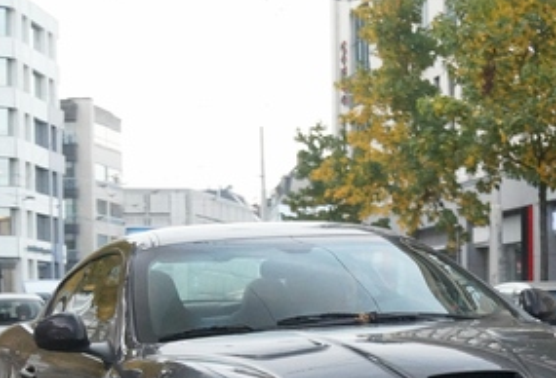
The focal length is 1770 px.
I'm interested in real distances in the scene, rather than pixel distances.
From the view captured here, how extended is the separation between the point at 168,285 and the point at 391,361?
4.27ft

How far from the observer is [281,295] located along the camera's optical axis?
6414mm

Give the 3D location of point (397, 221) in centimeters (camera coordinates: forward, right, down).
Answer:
(4590, 310, 84)

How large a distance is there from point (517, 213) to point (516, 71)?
12791 mm

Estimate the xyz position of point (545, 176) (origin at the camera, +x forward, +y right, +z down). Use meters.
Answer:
(34.37, 5.21, -0.25)

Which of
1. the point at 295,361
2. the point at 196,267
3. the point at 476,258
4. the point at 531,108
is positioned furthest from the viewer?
the point at 476,258

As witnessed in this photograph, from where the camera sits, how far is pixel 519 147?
34345 millimetres

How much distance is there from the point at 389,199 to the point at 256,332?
125 feet

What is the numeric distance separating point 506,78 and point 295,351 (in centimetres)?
2861

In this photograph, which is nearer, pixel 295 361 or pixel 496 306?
pixel 295 361

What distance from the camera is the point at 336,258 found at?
21.9 ft

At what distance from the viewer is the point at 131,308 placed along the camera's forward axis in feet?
21.1

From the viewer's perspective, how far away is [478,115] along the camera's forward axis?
33522 mm

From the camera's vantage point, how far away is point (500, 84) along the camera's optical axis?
33879 mm

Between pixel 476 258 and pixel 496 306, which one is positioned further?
pixel 476 258

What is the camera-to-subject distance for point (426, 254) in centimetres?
706

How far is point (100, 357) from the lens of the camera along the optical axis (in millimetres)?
6303

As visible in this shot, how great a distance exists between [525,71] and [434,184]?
715 cm

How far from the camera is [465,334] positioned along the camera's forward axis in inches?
234

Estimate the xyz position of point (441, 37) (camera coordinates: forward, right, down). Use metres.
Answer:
(34.20, 3.17, -2.92)

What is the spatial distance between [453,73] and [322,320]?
28672 mm

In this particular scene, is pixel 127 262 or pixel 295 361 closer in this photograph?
pixel 295 361

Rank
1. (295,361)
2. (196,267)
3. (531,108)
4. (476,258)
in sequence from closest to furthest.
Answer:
1. (295,361)
2. (196,267)
3. (531,108)
4. (476,258)
